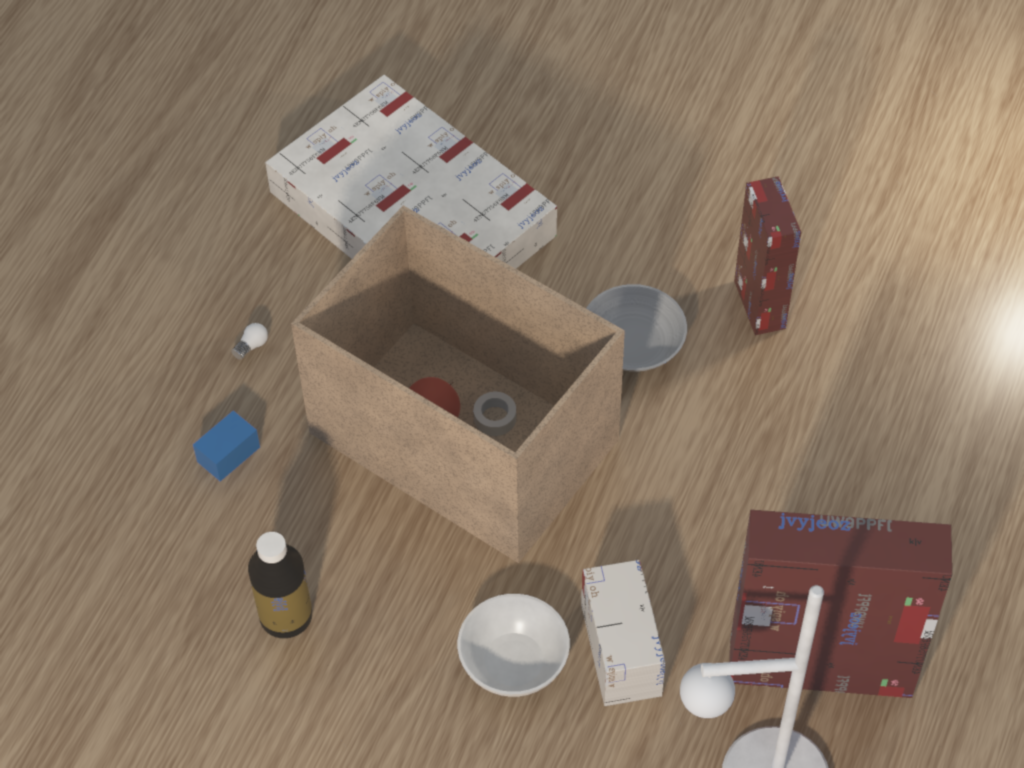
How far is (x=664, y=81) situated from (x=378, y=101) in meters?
0.38

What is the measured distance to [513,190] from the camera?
262.2cm

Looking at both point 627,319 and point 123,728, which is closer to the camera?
point 123,728

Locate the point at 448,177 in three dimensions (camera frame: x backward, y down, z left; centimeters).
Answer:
(-263.4, -25.4, 7.8)

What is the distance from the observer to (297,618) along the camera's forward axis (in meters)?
2.32

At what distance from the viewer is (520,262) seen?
8.622 ft

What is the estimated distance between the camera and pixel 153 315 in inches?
102.25

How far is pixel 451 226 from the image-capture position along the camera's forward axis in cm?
259.2

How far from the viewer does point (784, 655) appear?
224.6 cm

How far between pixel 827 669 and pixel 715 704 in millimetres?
277

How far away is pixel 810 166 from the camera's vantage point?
271.5 cm

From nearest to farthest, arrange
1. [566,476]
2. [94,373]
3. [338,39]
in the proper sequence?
[566,476] → [94,373] → [338,39]

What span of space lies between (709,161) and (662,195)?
0.08 m

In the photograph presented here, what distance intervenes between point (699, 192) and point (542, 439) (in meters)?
0.57

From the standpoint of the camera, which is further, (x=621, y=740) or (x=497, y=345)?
(x=497, y=345)

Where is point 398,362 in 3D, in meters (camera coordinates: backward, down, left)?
(-2.550, -0.026, 0.135)

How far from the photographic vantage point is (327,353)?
2.31 metres
